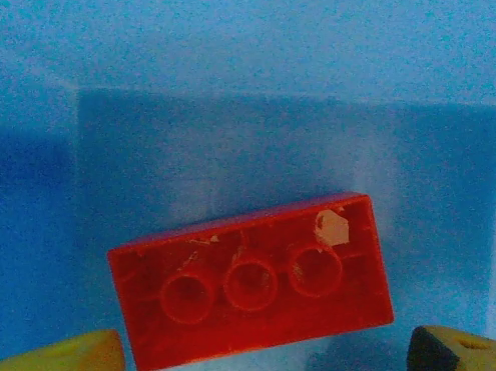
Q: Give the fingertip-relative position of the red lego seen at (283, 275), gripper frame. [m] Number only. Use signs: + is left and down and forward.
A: -0.004, -0.013, +0.011
